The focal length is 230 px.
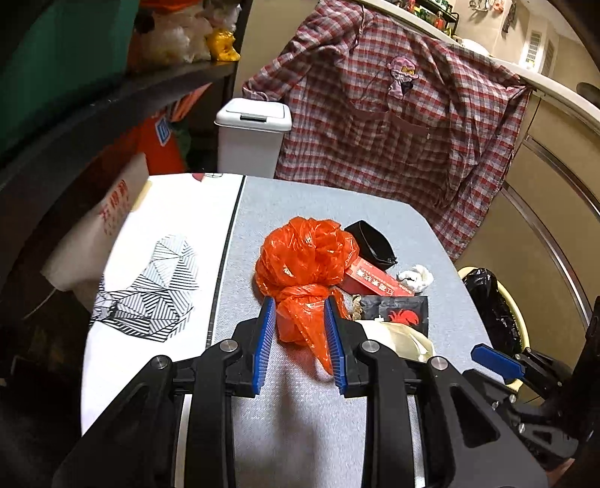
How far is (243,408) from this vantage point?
5.52 inches

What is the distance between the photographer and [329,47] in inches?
19.65

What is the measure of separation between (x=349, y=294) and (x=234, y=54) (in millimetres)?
713

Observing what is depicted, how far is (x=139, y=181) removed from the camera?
0.294 metres

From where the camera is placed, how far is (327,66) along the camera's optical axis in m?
0.568

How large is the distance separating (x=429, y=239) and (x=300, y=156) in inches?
22.28

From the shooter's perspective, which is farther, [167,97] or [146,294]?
[167,97]

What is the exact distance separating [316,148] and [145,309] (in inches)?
30.81

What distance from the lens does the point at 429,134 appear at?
58.7 cm

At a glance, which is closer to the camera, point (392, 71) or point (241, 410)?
point (241, 410)

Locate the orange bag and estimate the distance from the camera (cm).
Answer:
(306, 259), 17.9 cm

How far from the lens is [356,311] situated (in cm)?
20.6

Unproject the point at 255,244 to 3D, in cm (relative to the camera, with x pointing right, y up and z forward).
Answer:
(-5.1, -0.1, 26.0)

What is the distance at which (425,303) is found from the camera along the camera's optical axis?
21.2 cm

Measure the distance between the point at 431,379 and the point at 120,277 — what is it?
254 millimetres

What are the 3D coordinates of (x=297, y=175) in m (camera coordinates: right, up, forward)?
(-0.011, 0.252, 0.821)

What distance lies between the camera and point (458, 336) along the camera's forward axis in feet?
0.761

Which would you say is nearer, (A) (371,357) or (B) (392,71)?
(A) (371,357)
